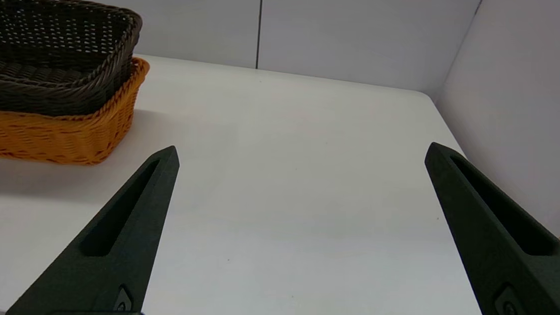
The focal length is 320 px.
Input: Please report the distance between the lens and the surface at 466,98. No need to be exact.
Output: 56 cm
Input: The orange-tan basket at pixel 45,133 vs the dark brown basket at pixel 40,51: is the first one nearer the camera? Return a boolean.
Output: true
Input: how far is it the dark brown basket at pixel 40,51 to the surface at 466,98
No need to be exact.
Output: 68 cm
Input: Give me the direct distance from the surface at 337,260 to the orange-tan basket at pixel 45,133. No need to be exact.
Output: 33 cm
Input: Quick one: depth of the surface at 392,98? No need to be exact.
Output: 60 cm
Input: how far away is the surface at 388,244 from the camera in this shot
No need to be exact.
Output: 32 cm
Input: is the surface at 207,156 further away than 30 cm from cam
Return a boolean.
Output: true
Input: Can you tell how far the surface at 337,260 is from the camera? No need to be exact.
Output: 30 cm
